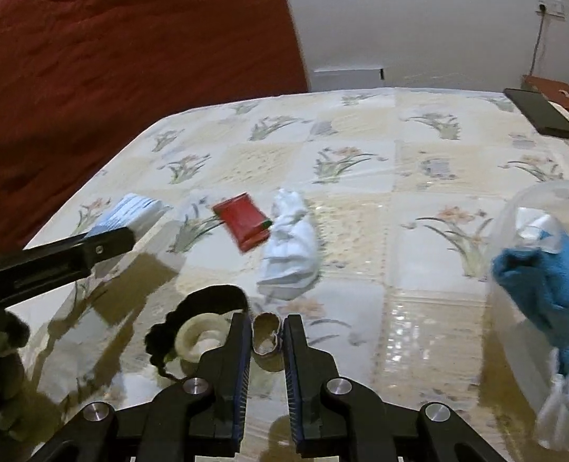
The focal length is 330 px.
### depth of pixel (78, 172)
Use cm.
64.2 cm

### How far away from the viewer does pixel (147, 427) sit (cm)?
5.9 cm

### How far away from the viewer does pixel (58, 139) sit (cm)?
58.0 cm

### how far pixel (58, 139) from pixel (91, 163)
Use cm.
11.0 cm

### Find the distance between pixel (498, 127) and the camera. Use cm.
33.2 cm

### ok so pixel (91, 163) and pixel (382, 365), which one is further away from the camera in this shot
pixel (91, 163)

### Can you estimate how far pixel (498, 127) is from pixel (147, 427) (cm)?
44.4 cm

